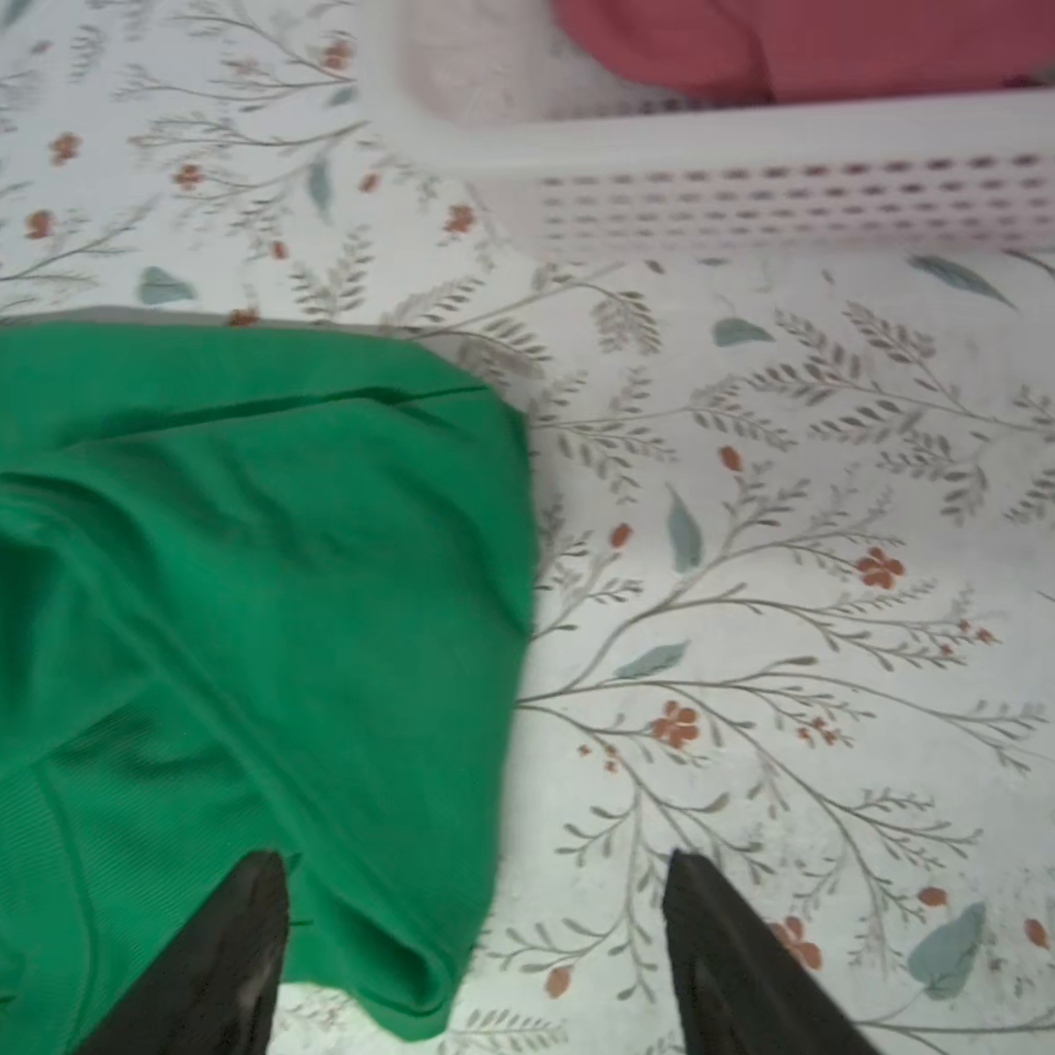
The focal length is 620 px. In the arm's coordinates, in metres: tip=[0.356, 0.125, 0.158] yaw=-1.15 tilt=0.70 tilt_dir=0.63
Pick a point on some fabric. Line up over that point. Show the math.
Fabric: at (239, 512)
Going straight down, the gripper lands at: (536, 765)
Offset right in the picture: about -0.103 m
Offset up in the picture: about 0.086 m
Picture right, in the arm's axes = (cos(yaw), sin(yaw)) = (cos(-1.15), sin(-1.15)) = (0.408, -0.913)
Picture up, in the arm's axes = (-sin(yaw), cos(yaw)) = (0.913, 0.408)
Move = offset right * picture right + offset up * picture up = -0.103 * (0.408, -0.913) + 0.086 * (0.913, 0.408) = (0.036, 0.129) m
Goal = tip + move = (0.356, 0.125) + (0.036, 0.129) = (0.392, 0.254) m
Distance to move = sqrt(0.036^2 + 0.129^2) = 0.134 m
Lined up already (within 0.02 m)? 0.134 >= 0.02, so no
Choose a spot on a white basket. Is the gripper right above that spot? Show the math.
White basket: at (608, 170)
Going straight down, the gripper lands at: (536, 765)
Offset right in the picture: about 0.029 m
Offset up in the picture: about 0.146 m
Picture right, in the arm's axes = (cos(yaw), sin(yaw)) = (cos(-1.15), sin(-1.15)) = (0.408, -0.913)
Picture up, in the arm's axes = (-sin(yaw), cos(yaw)) = (0.913, 0.408)
Move = offset right * picture right + offset up * picture up = 0.029 * (0.408, -0.913) + 0.146 * (0.913, 0.408) = (0.145, 0.033) m
Goal = tip + move = (0.356, 0.125) + (0.145, 0.033) = (0.501, 0.158) m
Distance to move = sqrt(0.145^2 + 0.033^2) = 0.149 m
Lined up (within 0.02 m)? 0.149 >= 0.02, so no
